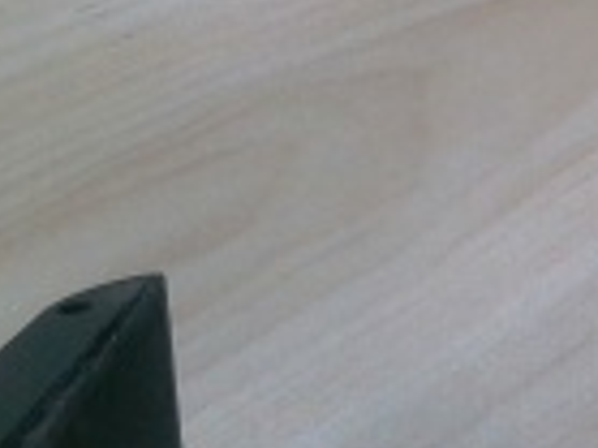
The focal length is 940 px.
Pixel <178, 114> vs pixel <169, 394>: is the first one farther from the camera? Yes
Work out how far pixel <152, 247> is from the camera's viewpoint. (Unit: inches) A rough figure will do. 7 in
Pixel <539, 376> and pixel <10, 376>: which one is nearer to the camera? Pixel <10, 376>
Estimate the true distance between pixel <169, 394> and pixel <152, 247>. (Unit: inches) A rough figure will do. 3 in
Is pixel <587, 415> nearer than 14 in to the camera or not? Yes
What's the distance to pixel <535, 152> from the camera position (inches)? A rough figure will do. 7 in
